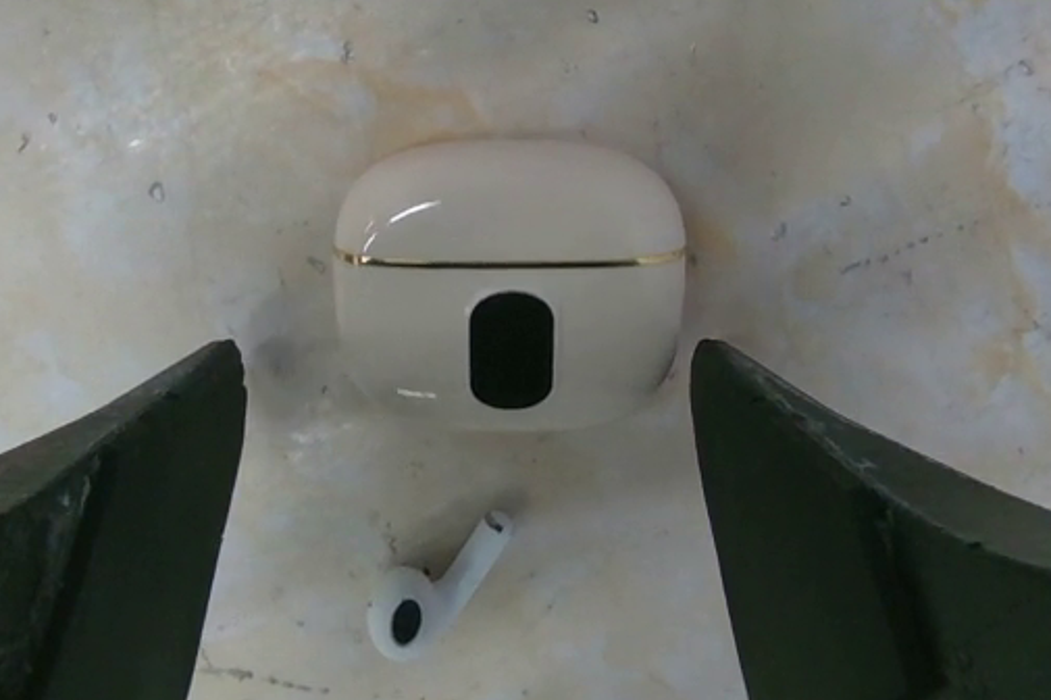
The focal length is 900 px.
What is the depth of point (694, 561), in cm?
16.9
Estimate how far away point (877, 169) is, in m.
0.15
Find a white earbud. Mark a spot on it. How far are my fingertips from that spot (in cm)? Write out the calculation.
Where the fingertips would meet: pixel (467, 366), depth ≈ 14.9 cm
White earbud: pixel (415, 609), depth ≈ 15.5 cm
Forward = object depth − fingertip depth = 15.5 − 14.9 = 0.6 cm
Right of the fingertips ≈ -0.9 cm
Down from the fingertips ≈ 4.3 cm
Straight-line distance = √(forward² + right² + down²) = √(0.6² + (-0.9)² + 4.3²) = 4.4 cm
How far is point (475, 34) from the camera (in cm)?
14.4
